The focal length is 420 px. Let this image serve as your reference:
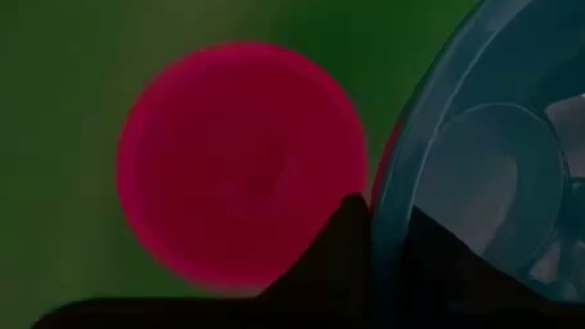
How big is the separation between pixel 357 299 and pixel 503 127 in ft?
0.30

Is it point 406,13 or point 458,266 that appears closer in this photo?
point 458,266

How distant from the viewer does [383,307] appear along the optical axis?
81mm

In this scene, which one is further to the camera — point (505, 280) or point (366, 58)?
point (366, 58)

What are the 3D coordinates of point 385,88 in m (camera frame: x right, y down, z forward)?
(0.061, -0.049, 0.269)

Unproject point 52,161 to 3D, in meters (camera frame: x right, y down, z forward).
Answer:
(-0.123, -0.002, 0.229)

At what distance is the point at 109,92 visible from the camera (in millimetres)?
231

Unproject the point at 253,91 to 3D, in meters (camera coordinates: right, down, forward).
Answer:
(-0.019, -0.037, 0.212)

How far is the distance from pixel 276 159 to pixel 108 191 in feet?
0.30

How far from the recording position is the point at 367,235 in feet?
0.27

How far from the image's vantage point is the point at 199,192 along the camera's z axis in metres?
0.21

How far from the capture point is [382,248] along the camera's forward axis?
82 mm

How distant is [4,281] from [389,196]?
227mm

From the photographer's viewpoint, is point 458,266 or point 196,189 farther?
point 196,189

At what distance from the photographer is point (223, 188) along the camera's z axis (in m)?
0.22

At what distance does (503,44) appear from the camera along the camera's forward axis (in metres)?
0.11

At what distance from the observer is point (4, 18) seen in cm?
21.6

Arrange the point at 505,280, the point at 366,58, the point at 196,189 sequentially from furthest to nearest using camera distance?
1. the point at 366,58
2. the point at 196,189
3. the point at 505,280

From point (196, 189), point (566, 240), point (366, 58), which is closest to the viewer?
point (566, 240)

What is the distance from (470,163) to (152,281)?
191 millimetres

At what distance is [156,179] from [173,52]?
0.250 feet

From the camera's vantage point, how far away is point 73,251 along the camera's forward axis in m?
0.24

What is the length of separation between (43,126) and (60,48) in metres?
0.04
